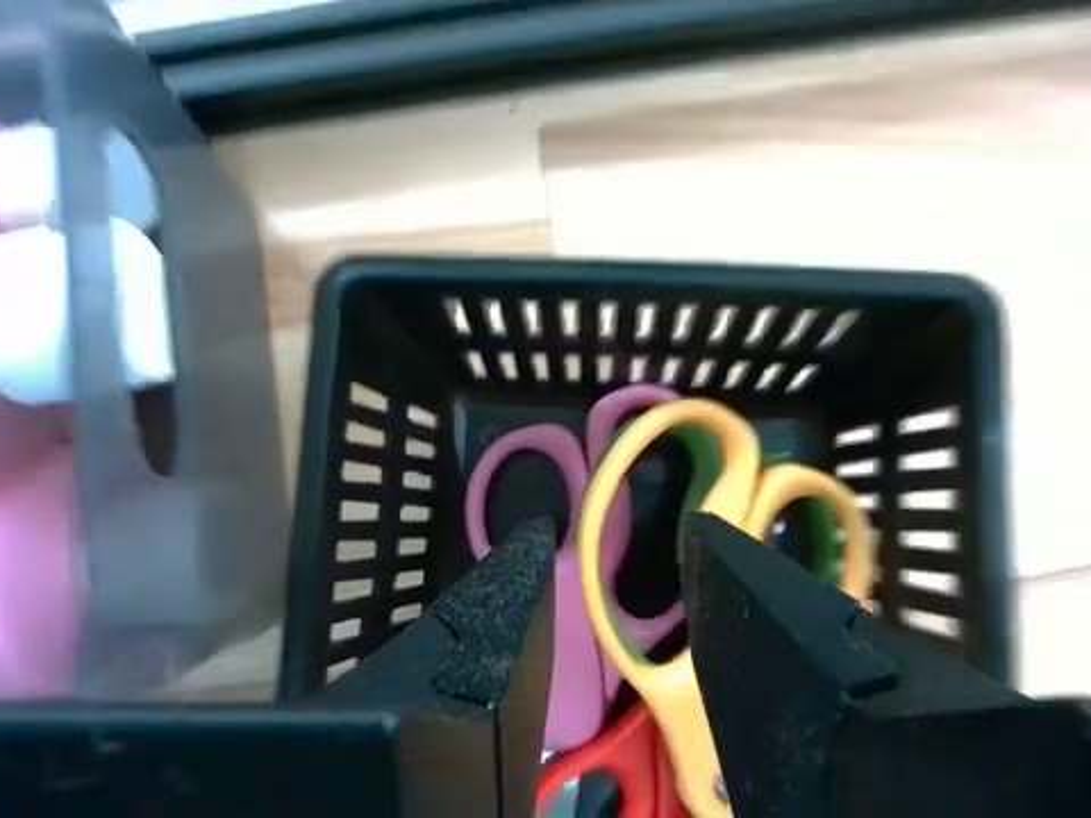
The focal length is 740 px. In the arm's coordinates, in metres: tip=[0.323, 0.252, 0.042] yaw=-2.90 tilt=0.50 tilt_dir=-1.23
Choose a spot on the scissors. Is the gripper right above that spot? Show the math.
Scissors: at (744, 491)
Going straight down, the gripper lands at: (615, 541)
Offset right in the picture ≈ 0.023 m
Offset up in the picture ≈ 0.009 m
Picture right, in the arm's axes = (cos(yaw), sin(yaw)) = (cos(-2.90), sin(-2.90)) = (-0.971, -0.239)
Picture up, in the arm's axes = (-sin(yaw), cos(yaw)) = (0.239, -0.971)
Move = offset right × picture right + offset up × picture up = 0.023 × (-0.971, -0.239) + 0.009 × (0.239, -0.971) = (-0.020, -0.014) m
New position = tip + move = (0.323, 0.252) + (-0.020, -0.014) = (0.303, 0.238) m
Distance to move = √((-0.020)² + (-0.014)²) = 0.024 m
Lined up (within 0.02 m)? 0.024 ≥ 0.02, so no
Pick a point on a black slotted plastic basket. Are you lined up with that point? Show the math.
Black slotted plastic basket: at (471, 348)
Going straight down, the gripper lands at: (615, 541)
Offset right in the picture ≈ -0.028 m
Offset up in the picture ≈ 0.038 m
Picture right, in the arm's axes = (cos(yaw), sin(yaw)) = (cos(-2.90), sin(-2.90)) = (-0.971, -0.239)
Picture up, in the arm's axes = (-sin(yaw), cos(yaw)) = (0.239, -0.971)
Move = offset right × picture right + offset up × picture up = -0.028 × (-0.971, -0.239) + 0.038 × (0.239, -0.971) = (0.036, -0.030) m
New position = tip + move = (0.323, 0.252) + (0.036, -0.030) = (0.359, 0.222) m
Distance to move = √(0.036² + (-0.030)²) = 0.047 m
Lined up (within 0.02 m)? 0.047 ≥ 0.02, so no
